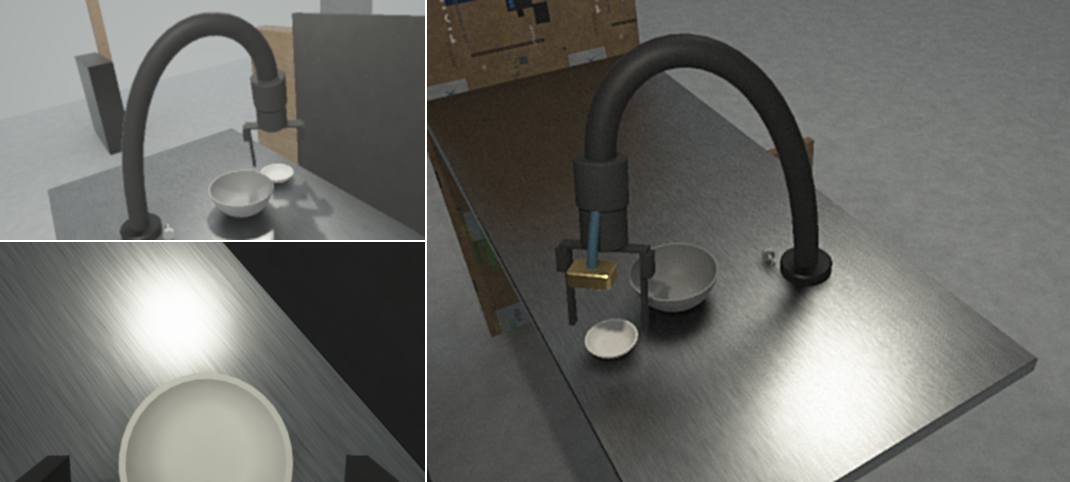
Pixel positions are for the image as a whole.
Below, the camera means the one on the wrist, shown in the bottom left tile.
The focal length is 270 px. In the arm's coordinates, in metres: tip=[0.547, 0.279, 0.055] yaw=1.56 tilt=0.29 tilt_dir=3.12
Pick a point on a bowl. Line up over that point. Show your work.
Bowl: pixel (206, 434)
Where the gripper would land: (208, 456)
Error right in the image ≈ -0.001 m
Error up in the image ≈ 0.010 m
Image right, in the arm's axes = (cos(yaw), sin(yaw)) = (cos(1.56), sin(1.56)) = (0.011, 1.000)
Image up, in the arm's axes = (-sin(yaw), cos(yaw)) = (-1.000, 0.011)
Move = error right × image right + error up × image up = -0.001 × (0.011, 1.000) + 0.010 × (-1.000, 0.011) = (-0.010, -0.001) m
New position = tip + move = (0.547, 0.279) + (-0.010, -0.001) = (0.537, 0.278) m
Distance to move = √((-0.010)² + (-0.001)²) = 0.010 m
Lined up already (within 0.02 m)? 0.010 < 0.02, so yes
